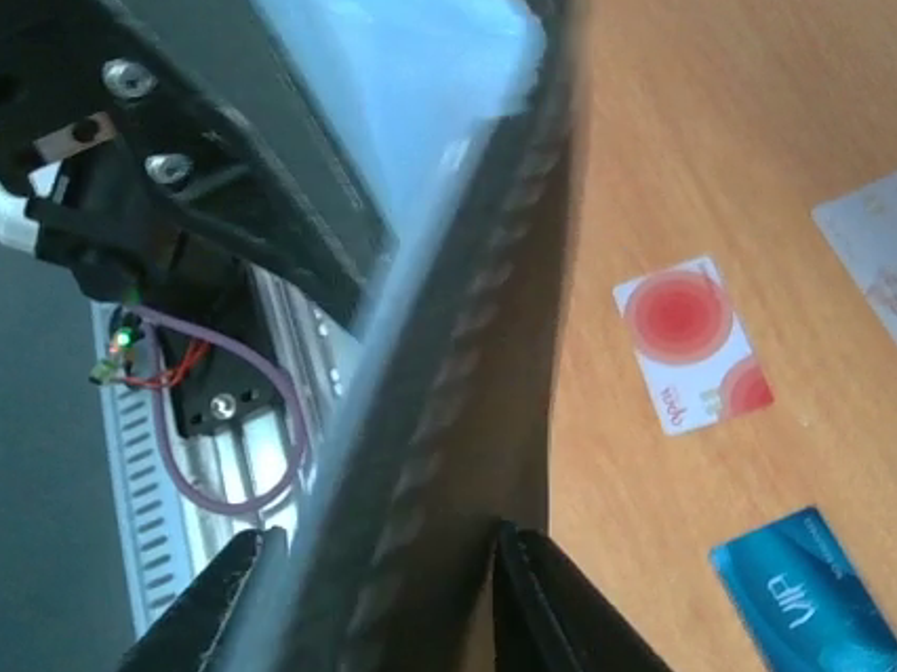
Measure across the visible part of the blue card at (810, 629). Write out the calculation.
Physical size ≈ 5.2 cm
Edges: (762, 656), (870, 598)
Size in the image = sqrt((870 - 762)^2 + (656 - 598)^2) = 123 px
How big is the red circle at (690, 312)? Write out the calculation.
Physical size ≈ 4.9 cm
Edges: (635, 334), (725, 299)
Size in the image = sqrt((725 - 635)^2 + (334 - 299)^2) = 97 px
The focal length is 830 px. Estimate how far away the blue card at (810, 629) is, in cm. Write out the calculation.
Distance from the camera = focal length * physical size / size in the image = 830 * 5.2 / 123 = 35.1 cm
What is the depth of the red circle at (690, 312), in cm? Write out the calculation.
Distance from the camera = focal length * physical size / size in the image = 830 * 4.9 / 97 = 41.9 cm
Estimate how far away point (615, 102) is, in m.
0.494
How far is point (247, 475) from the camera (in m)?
0.478
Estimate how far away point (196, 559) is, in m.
0.469
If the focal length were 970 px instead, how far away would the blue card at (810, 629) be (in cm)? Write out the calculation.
Distance from the camera = focal length * physical size / size in the image = 970 * 5.2 / 123 = 41.0 cm
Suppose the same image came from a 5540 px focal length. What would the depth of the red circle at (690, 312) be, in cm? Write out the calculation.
Distance from the camera = focal length * physical size / size in the image = 5540 * 4.9 / 97 = 279.9 cm
